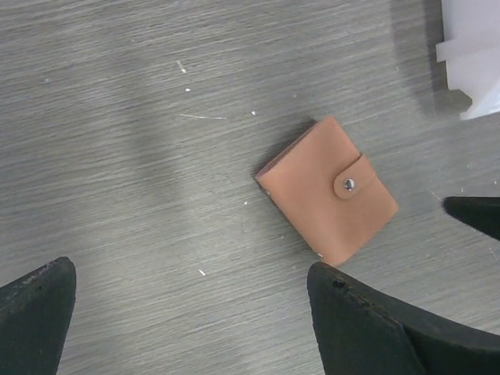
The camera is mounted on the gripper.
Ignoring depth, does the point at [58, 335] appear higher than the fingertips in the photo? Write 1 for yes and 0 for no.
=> 0.
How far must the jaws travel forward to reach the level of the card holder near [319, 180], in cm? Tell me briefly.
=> The card holder is 13.7 centimeters ahead.
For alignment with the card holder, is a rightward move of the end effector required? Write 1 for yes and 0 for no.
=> 1
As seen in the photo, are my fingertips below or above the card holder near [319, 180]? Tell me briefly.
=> The fingertips appear below the card holder near [319, 180] in the photo.
